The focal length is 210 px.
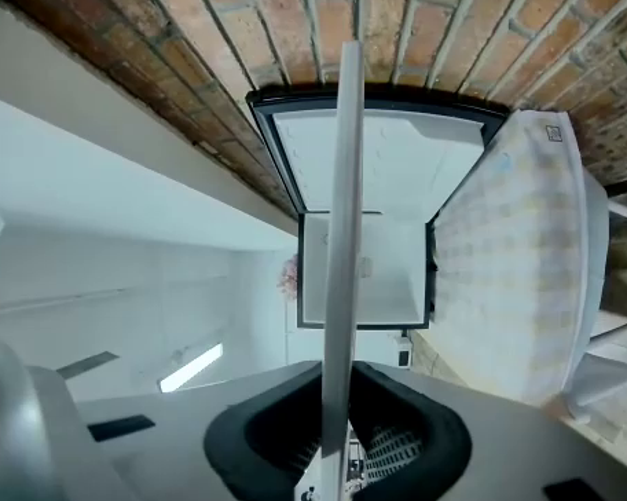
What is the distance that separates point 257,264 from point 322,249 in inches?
124.63

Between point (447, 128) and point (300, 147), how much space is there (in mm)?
270

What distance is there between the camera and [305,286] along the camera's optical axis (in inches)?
27.82

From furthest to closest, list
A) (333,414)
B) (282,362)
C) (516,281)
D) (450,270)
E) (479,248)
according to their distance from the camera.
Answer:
(282,362) > (450,270) > (479,248) > (516,281) > (333,414)

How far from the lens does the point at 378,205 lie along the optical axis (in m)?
0.609

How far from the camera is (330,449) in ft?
0.232

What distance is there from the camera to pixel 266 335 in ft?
11.812

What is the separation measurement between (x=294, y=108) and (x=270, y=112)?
0.135 ft

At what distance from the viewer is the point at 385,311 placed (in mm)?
676

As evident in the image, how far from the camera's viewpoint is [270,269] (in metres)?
3.670

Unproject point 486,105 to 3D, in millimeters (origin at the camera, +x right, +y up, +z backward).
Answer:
(276, 251, -237)

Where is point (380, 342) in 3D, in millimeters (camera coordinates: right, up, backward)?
(1129, -1589, -3269)

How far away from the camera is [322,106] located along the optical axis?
0.293 metres

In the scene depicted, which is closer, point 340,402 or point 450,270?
point 340,402

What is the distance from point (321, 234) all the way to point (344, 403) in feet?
2.160

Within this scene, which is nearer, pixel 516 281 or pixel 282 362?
pixel 516 281

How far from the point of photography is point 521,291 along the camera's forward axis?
24.8 centimetres
